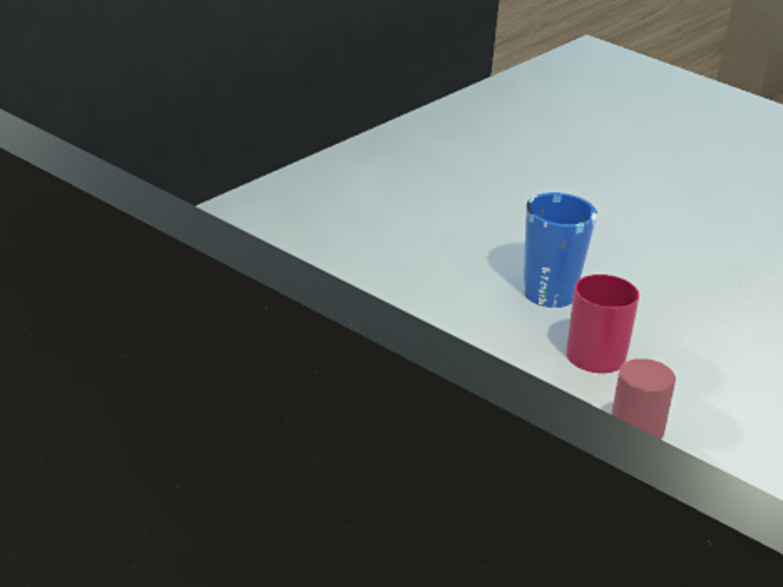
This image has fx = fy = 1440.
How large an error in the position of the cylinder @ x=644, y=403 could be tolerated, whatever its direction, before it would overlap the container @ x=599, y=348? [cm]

4.8

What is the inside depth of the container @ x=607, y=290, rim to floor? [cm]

5.6

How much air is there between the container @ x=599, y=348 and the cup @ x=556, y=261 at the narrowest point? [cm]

4.1

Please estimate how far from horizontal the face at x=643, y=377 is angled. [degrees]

0

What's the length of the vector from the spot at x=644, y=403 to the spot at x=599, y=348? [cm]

8.9

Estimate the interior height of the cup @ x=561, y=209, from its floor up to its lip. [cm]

7.4

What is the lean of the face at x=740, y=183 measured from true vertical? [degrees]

90

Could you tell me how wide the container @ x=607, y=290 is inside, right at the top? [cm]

4.5

